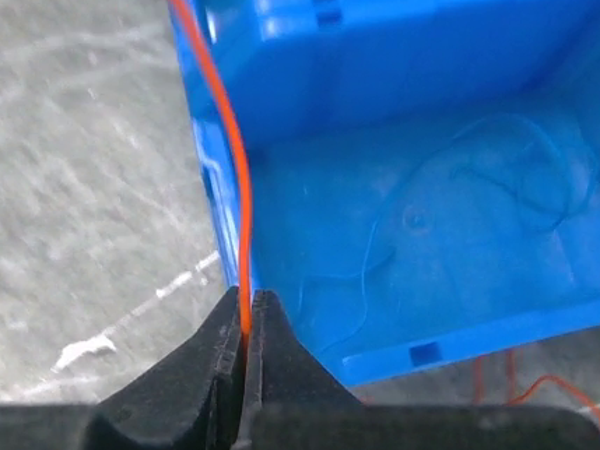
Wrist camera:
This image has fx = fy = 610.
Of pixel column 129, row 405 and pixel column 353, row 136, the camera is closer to pixel column 129, row 405.
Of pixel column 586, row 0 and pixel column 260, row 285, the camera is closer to pixel column 586, row 0.
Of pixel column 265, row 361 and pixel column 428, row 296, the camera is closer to pixel column 265, row 361.
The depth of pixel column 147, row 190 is 346 millimeters.
